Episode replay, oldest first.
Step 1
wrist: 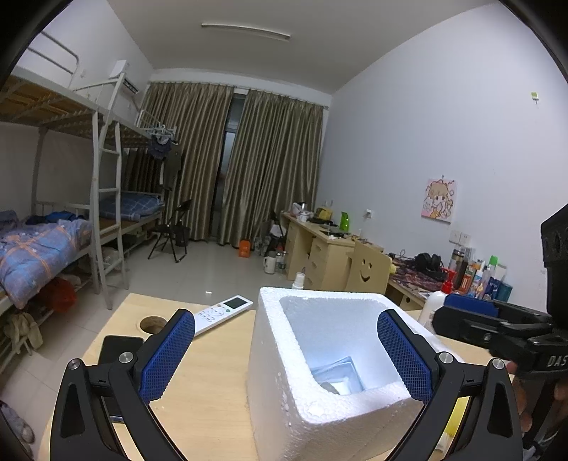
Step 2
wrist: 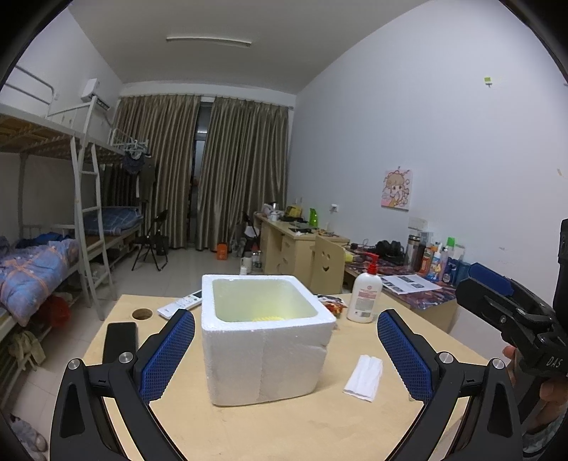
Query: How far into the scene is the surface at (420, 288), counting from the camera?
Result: Approximately 2.9 ft
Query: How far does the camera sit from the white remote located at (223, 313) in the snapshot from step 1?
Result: Approximately 1.4 ft
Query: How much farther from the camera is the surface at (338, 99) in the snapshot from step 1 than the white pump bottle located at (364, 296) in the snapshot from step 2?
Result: 8.1 ft
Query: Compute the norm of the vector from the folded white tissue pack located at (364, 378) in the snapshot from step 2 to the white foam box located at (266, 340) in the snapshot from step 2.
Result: Approximately 0.8 ft
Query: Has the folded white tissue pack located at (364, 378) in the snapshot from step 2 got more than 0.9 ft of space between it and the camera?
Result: Yes
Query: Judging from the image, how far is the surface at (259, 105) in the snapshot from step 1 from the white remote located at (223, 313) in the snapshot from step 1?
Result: Approximately 12.0 ft
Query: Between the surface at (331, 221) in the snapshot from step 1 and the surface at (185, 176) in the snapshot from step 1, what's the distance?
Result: Approximately 7.8 ft
